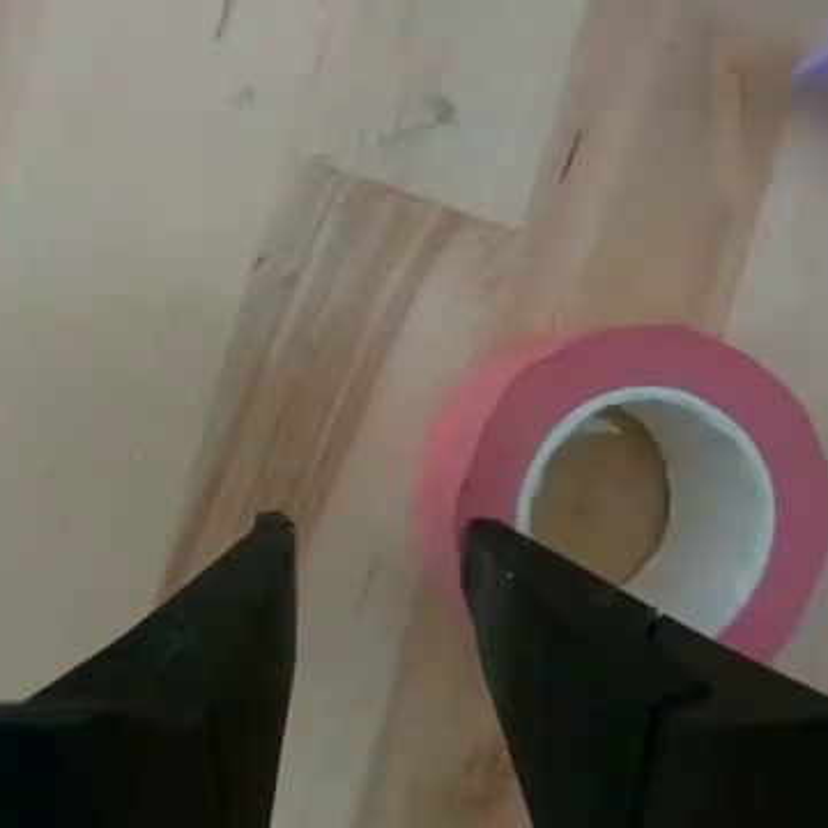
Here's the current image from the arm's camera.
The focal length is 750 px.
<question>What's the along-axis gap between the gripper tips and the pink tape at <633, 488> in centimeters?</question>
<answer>3.8</answer>
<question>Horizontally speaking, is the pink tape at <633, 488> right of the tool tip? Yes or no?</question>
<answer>Yes.</answer>
